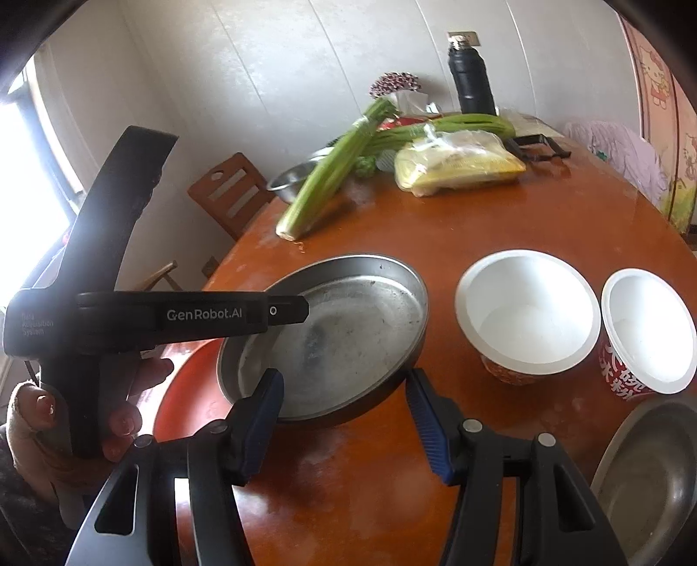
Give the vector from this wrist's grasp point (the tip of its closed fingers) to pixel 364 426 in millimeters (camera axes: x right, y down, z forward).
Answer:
(14, 56, 59)

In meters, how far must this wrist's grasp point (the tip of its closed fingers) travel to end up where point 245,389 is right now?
0.069

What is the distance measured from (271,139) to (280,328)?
1.221 meters

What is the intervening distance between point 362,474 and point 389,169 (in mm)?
530

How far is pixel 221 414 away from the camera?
0.236 metres

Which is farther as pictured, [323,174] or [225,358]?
[323,174]

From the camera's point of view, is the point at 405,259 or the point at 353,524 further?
the point at 405,259

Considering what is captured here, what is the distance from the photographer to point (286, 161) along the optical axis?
1149 millimetres

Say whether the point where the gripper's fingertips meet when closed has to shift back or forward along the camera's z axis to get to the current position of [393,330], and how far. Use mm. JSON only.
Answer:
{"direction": "forward", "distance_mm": 24}

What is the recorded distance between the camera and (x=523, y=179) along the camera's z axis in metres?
0.341

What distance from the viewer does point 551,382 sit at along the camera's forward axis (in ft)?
0.495

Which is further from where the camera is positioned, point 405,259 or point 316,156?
point 316,156

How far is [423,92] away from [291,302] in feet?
3.583

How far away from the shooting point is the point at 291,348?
0.581ft

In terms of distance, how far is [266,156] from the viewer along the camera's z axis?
1.135m

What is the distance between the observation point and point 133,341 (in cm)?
7.0

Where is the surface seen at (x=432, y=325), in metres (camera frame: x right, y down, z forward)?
(0.078, 0.019, 0.229)

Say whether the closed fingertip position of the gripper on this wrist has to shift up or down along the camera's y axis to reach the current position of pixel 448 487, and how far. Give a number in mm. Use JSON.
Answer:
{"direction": "down", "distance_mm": 83}

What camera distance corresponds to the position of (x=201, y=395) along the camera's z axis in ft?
0.823

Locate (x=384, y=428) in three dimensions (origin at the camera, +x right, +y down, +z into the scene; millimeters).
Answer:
(29, 92, 182)

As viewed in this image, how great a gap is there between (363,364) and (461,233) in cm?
23.8

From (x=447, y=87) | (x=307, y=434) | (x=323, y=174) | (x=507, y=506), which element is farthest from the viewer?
(x=447, y=87)

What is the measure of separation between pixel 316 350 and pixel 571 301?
18.9 cm

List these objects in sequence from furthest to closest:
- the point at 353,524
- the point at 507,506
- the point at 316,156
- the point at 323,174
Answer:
1. the point at 316,156
2. the point at 323,174
3. the point at 353,524
4. the point at 507,506

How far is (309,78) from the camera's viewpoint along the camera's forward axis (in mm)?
822

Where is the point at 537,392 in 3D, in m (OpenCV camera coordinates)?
(0.140, 0.064, 0.151)

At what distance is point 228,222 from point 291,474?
1.072m
